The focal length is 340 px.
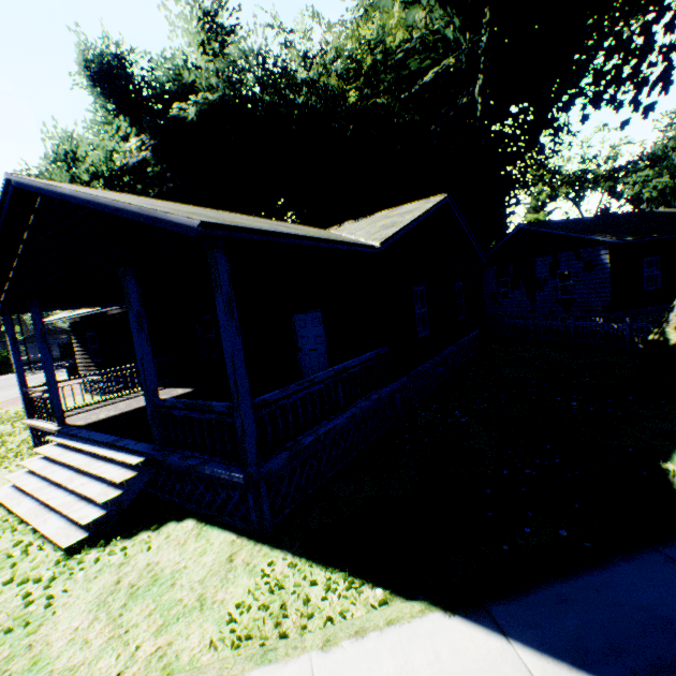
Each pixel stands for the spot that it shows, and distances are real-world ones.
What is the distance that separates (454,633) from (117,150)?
76.9 feet

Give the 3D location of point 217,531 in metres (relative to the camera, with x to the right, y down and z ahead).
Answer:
(-1.94, 3.11, 5.51)

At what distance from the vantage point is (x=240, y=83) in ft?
69.2

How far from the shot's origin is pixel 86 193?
5.15m

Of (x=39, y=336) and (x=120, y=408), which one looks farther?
(x=120, y=408)

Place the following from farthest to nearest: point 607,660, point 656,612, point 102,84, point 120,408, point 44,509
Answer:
1. point 102,84
2. point 120,408
3. point 44,509
4. point 656,612
5. point 607,660

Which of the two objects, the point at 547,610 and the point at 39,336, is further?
the point at 39,336

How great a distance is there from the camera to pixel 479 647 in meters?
3.12

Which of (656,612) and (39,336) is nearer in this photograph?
(656,612)

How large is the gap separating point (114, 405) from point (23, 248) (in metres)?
5.35

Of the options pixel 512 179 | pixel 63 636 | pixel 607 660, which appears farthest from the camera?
pixel 512 179

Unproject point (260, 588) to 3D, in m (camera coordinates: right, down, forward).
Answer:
(-0.96, 3.09, 4.23)

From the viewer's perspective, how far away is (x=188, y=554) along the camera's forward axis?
5063mm

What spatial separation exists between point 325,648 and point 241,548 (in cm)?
215

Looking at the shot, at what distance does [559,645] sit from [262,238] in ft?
17.6

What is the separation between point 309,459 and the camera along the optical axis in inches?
244

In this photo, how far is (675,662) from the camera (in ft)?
9.16

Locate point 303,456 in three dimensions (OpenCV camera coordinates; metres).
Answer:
(-0.62, 2.10, 6.06)

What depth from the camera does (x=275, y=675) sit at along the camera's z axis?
123 inches

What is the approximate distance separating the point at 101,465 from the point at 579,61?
23.2 m

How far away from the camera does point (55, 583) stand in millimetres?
4834

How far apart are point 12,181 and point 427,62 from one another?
14756 millimetres

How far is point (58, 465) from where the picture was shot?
7792 millimetres
